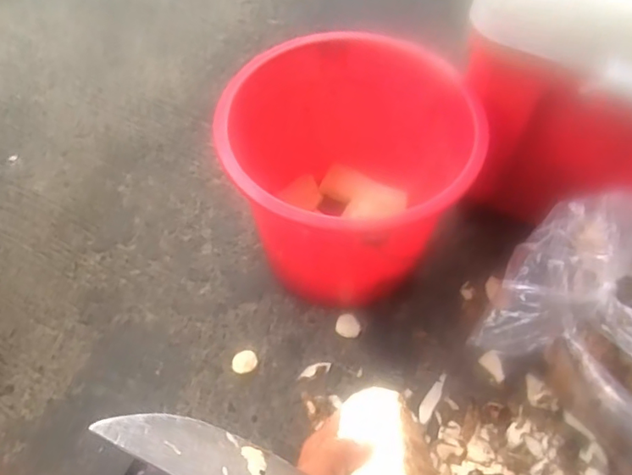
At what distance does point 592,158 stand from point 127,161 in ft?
2.39

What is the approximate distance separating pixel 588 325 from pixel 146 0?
41.03 inches

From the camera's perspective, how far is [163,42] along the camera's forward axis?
111.3 centimetres

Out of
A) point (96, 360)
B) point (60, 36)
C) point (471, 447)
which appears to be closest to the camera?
point (471, 447)

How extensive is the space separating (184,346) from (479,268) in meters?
0.45

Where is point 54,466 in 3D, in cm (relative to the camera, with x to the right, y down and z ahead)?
(-33.4, 29.3, 71.5)

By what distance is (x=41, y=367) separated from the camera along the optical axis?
0.79 meters

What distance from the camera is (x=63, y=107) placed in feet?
3.39

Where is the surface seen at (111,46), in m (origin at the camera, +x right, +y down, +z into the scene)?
(-0.405, -0.378, 1.108)

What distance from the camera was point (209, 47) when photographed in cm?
111.5

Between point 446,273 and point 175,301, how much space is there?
0.41 m

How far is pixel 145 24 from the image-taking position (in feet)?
3.73

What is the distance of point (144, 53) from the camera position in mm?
1101

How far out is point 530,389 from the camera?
0.75 metres

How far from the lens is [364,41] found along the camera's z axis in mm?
754

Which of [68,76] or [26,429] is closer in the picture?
[26,429]

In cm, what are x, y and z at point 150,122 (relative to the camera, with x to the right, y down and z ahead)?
(-30.0, -20.8, 101.5)

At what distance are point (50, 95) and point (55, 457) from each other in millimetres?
664

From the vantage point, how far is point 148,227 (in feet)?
2.95

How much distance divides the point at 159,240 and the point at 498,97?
54.6 cm

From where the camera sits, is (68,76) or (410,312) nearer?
(410,312)

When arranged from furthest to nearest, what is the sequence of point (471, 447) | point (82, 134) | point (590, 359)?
point (82, 134), point (471, 447), point (590, 359)

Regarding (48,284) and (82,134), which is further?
(82,134)
